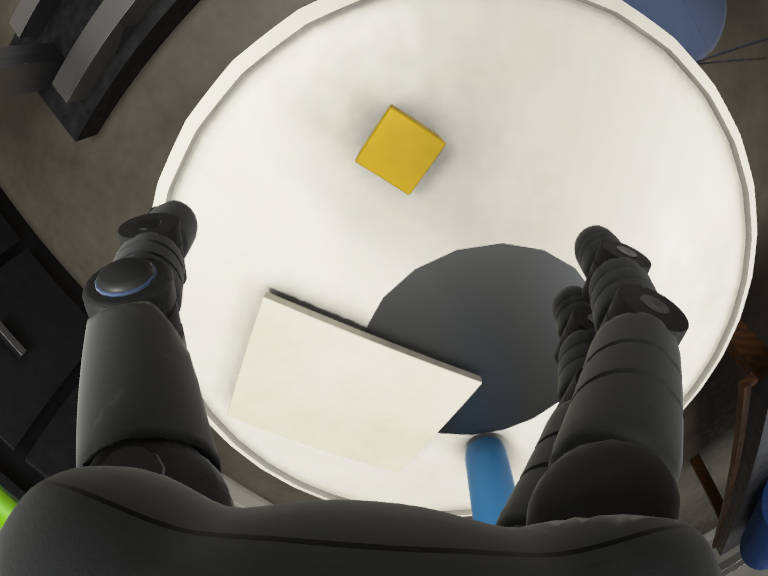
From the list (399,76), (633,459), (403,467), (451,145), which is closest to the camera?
(633,459)

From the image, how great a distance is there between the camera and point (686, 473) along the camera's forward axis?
82.58 inches

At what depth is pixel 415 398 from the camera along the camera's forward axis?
1.763 feet

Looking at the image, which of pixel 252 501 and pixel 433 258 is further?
pixel 252 501

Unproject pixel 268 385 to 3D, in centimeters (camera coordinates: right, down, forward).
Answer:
(-16.9, 14.3, 53.4)

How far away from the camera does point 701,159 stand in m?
0.367

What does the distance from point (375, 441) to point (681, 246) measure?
560 millimetres

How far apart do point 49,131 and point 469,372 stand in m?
1.657

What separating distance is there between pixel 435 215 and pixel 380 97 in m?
0.146

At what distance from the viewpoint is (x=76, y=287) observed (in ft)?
4.348

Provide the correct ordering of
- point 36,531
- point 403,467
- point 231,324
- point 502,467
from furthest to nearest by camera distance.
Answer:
point 403,467 → point 502,467 → point 231,324 → point 36,531

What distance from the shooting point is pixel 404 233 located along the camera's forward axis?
1.450ft

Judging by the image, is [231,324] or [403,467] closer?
[231,324]

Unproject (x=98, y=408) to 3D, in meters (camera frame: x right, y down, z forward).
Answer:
(-0.050, 0.021, 0.052)

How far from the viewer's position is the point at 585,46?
1.047ft

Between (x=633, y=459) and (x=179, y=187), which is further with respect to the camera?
(x=179, y=187)

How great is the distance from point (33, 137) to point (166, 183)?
4.536 feet

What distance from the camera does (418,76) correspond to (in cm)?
35.1

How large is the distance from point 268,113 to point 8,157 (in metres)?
1.690

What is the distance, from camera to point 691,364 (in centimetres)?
54.7

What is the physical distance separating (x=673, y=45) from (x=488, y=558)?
51.6cm

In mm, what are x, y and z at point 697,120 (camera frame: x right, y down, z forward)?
(400, -214, 342)

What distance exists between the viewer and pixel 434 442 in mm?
638
